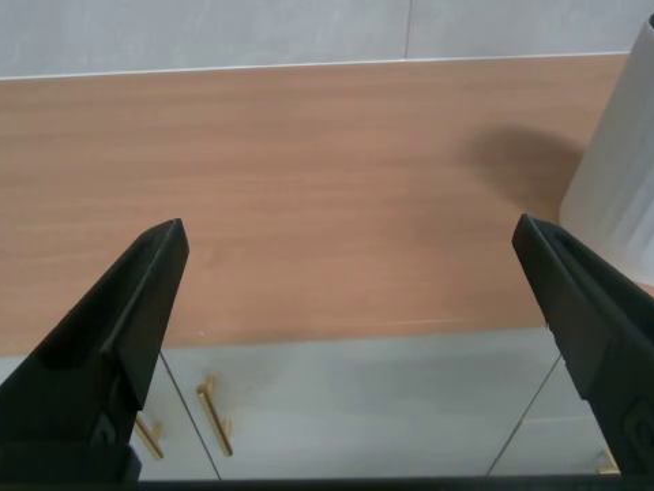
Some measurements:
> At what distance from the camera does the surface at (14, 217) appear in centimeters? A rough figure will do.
48 cm
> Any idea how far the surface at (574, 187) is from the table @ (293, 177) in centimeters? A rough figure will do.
30 cm
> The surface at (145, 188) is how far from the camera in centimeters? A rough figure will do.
51 cm
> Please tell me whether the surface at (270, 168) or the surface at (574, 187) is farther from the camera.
the surface at (270, 168)
